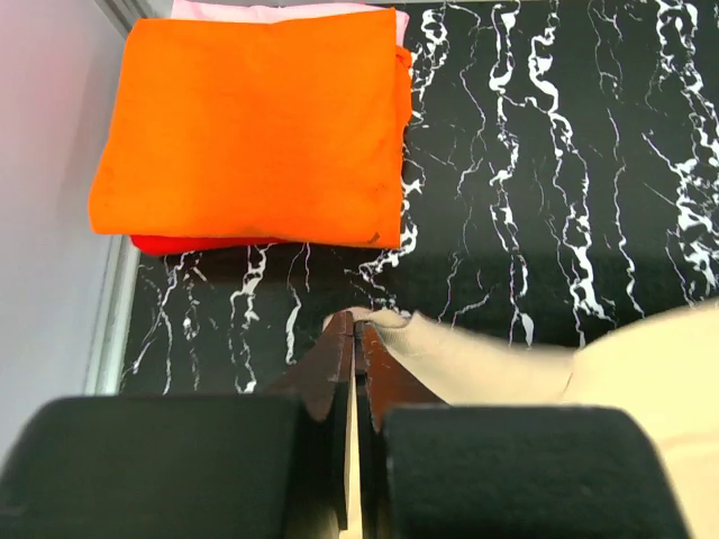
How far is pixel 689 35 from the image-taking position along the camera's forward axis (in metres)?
0.422

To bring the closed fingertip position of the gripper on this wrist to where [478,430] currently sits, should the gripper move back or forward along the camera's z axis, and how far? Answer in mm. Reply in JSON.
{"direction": "back", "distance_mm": 114}

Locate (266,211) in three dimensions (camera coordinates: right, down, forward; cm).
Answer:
(-6.6, -4.4, 30.9)

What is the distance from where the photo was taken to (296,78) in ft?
1.103

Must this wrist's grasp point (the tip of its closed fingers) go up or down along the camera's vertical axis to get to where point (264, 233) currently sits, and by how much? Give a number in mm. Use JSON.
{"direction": "up", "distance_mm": 48}

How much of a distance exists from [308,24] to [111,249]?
274 mm

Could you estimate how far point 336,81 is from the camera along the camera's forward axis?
334 mm

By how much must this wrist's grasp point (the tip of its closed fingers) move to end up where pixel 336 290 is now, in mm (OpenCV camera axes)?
(-19, -5, 231)

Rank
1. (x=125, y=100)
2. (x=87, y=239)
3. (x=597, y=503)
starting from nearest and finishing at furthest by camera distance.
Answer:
1. (x=597, y=503)
2. (x=125, y=100)
3. (x=87, y=239)

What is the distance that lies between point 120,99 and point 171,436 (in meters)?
0.378

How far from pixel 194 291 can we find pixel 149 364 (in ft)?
0.237

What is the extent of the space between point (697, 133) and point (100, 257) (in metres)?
0.574

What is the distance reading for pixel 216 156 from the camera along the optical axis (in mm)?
320

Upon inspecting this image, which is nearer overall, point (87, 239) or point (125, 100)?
point (125, 100)

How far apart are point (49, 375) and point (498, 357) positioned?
37.3cm

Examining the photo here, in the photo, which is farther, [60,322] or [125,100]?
[60,322]

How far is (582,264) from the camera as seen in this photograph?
37.2 centimetres

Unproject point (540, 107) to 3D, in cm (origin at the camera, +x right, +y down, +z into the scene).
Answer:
(17.1, -15.8, 41.3)

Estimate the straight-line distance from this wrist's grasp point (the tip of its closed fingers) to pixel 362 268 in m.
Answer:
0.236

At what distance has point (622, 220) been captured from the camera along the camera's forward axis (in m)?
0.380

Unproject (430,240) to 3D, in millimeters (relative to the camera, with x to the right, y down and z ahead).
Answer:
(61, -29, 387)

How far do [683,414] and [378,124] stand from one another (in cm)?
31.3

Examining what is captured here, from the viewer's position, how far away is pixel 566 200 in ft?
1.273

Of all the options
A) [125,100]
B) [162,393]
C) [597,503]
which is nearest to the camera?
[597,503]

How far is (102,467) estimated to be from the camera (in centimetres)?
3.2

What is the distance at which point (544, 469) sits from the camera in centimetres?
3.2

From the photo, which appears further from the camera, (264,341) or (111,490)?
(264,341)
